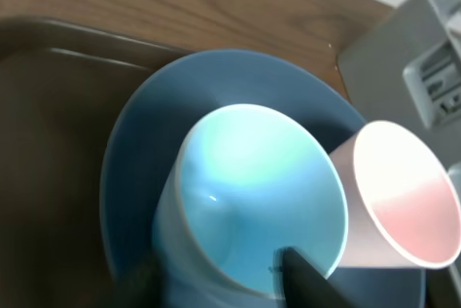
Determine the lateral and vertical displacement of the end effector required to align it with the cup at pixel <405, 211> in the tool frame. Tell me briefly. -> Shift 10.8 centimetres right and 3.8 centimetres down.
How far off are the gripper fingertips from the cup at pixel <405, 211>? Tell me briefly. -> About 13.8 centimetres from the cup at pixel <405, 211>.
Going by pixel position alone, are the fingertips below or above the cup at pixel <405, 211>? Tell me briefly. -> In the photo, the fingertips are below the cup at pixel <405, 211>.
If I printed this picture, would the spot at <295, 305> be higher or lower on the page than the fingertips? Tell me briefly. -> The spot at <295, 305> is lower in the picture.
